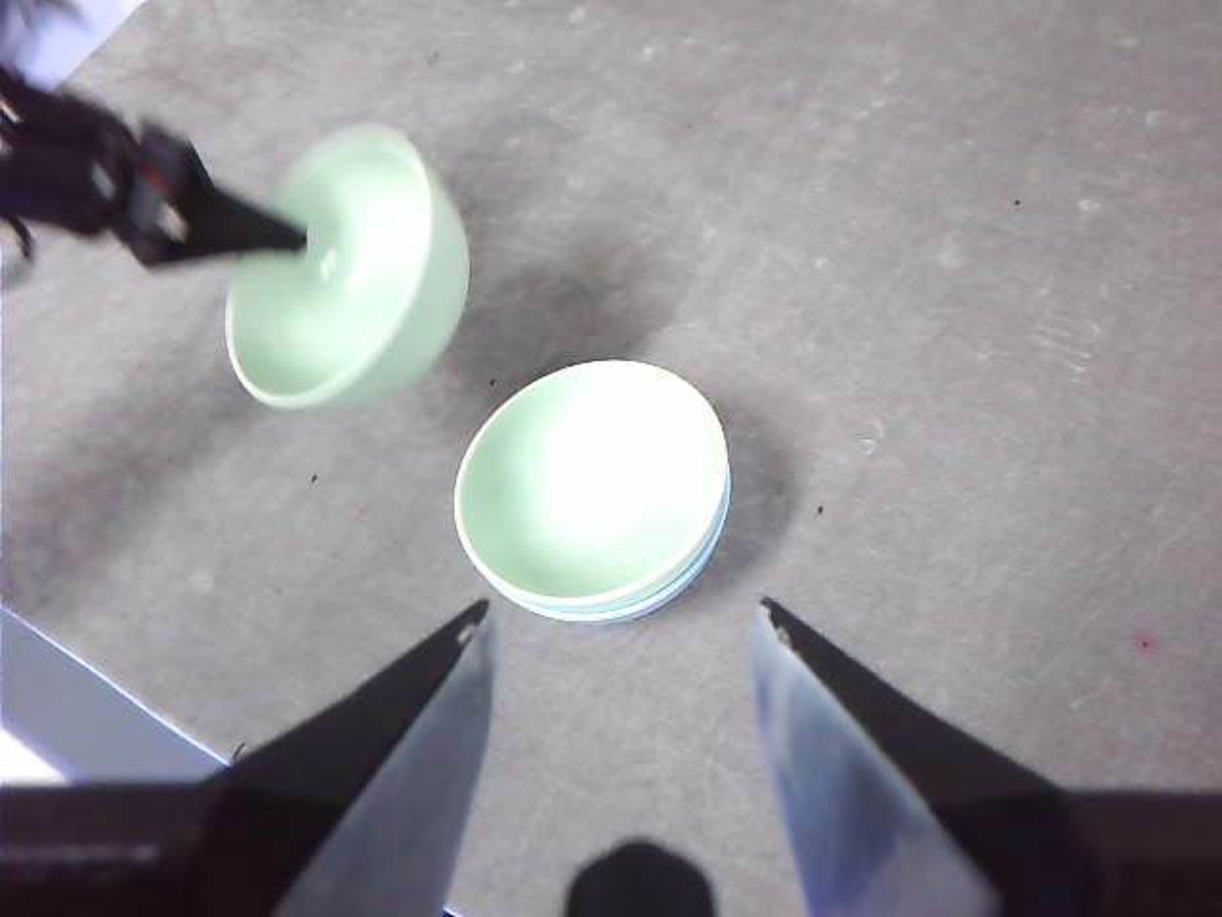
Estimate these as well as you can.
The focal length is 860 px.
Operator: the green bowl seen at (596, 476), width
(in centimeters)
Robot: 13.6 cm
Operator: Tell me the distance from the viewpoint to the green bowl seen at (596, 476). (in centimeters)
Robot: 47.3 cm
